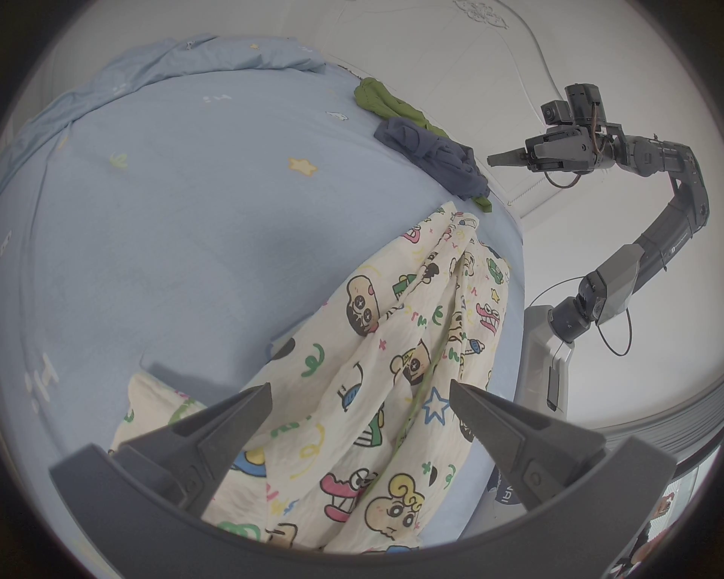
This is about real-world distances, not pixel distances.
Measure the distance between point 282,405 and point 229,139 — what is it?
281 millimetres

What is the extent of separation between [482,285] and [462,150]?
411mm

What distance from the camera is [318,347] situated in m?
0.122

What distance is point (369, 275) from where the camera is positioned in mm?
167

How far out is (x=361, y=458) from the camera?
98mm

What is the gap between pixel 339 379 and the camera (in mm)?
117

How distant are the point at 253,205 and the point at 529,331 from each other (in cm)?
50.0

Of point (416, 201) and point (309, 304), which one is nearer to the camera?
point (309, 304)

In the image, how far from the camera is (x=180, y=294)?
10.3 centimetres

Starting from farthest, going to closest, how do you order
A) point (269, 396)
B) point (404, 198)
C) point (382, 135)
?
1. point (382, 135)
2. point (404, 198)
3. point (269, 396)

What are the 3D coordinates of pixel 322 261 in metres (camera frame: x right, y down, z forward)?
(-0.033, -0.024, 0.165)

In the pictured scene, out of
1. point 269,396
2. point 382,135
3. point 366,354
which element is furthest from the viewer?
point 382,135

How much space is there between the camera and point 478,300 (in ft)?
0.728

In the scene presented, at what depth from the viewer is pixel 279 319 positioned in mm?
131

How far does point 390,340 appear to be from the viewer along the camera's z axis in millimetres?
143

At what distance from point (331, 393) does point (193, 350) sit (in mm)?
92

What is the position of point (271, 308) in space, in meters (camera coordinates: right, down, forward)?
(-0.063, 0.013, 0.131)

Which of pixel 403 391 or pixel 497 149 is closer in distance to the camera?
pixel 403 391

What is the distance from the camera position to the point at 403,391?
13.6 centimetres

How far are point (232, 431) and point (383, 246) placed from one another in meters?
0.196

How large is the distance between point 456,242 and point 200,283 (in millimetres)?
284

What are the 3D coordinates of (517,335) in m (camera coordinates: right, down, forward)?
(0.272, 0.079, 0.282)

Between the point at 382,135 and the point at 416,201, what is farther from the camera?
the point at 382,135
